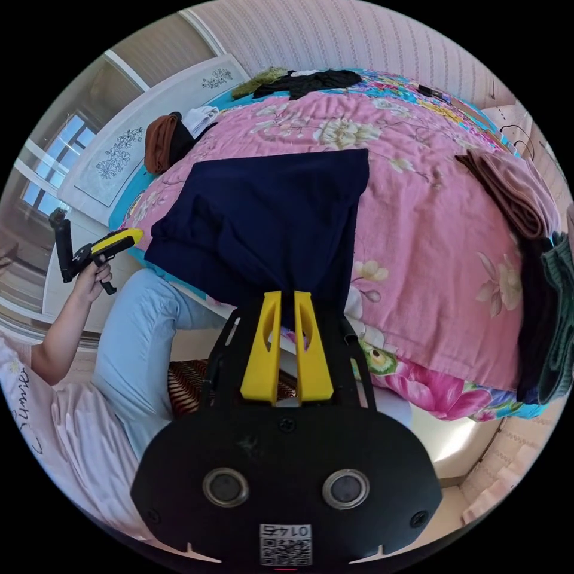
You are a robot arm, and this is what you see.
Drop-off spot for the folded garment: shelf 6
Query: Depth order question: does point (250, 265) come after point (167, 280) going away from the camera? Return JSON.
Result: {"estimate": false}
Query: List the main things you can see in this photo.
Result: There is a bed with a pink floral cover, a navy garment, other folded clothes, a headboard, a person in light blue pants, and grippers with yellow jaws.
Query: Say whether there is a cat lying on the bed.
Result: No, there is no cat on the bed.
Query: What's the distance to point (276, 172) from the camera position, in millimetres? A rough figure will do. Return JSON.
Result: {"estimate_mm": 235}
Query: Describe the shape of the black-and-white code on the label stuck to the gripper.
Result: Square
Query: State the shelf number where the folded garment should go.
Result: Shelf 6
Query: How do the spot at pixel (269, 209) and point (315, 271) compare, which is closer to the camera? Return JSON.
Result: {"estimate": "point (315, 271)"}
